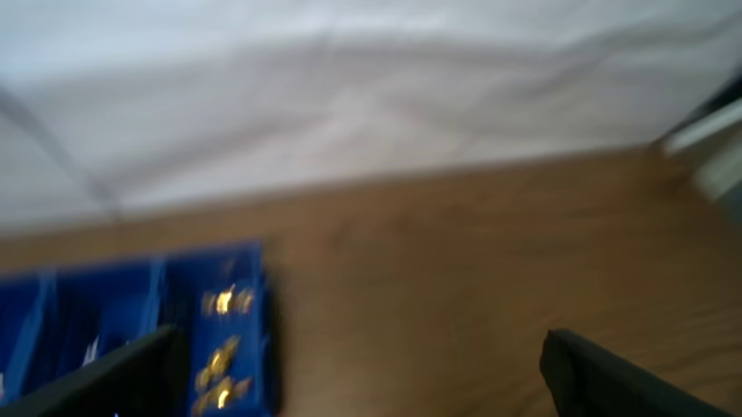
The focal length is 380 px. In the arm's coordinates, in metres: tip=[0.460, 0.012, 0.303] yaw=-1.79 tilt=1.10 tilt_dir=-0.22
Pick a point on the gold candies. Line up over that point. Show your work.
Gold candies: at (222, 349)
Going straight down, the gripper lands: below the image
Gap right in the image ~ -0.152 m
Gap up in the image ~ 0.072 m
Image right, in the arm's axes = (cos(yaw), sin(yaw)) = (cos(-1.79), sin(-1.79)) = (-0.217, -0.976)
Image up, in the arm's axes = (-sin(yaw), cos(yaw)) = (0.976, -0.217)
Move = gap right * image right + gap up * image up = -0.152 * (-0.217, -0.976) + 0.072 * (0.976, -0.217) = (0.103, 0.133) m
Goal = tip + move = (0.460, 0.012) + (0.103, 0.133) = (0.563, 0.145) m
Length of the move = sqrt(0.103**2 + 0.133**2) = 0.168 m
Lined up before moving (within 0.02 m)? 0.168 >= 0.02, so no
